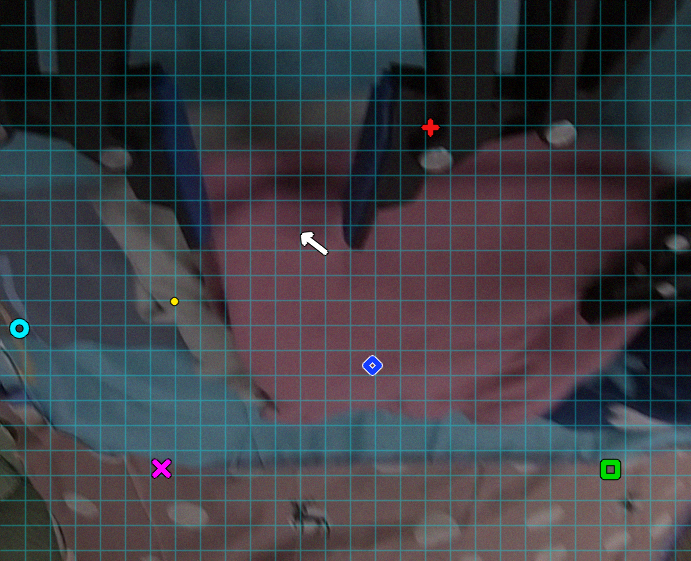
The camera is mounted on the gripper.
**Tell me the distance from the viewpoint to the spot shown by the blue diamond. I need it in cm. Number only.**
17.6

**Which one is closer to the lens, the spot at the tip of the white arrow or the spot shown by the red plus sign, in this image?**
spot shown by the red plus sign

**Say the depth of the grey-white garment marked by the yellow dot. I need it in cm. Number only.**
14.8

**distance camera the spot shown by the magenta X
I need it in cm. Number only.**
50.8

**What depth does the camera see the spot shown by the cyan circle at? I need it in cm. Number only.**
27.6

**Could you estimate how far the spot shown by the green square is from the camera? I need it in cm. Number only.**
52.4

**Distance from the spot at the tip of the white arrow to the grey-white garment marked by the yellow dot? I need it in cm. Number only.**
5.8

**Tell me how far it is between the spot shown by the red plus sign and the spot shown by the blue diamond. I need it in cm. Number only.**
11.8

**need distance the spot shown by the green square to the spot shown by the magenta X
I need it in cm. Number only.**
68.2

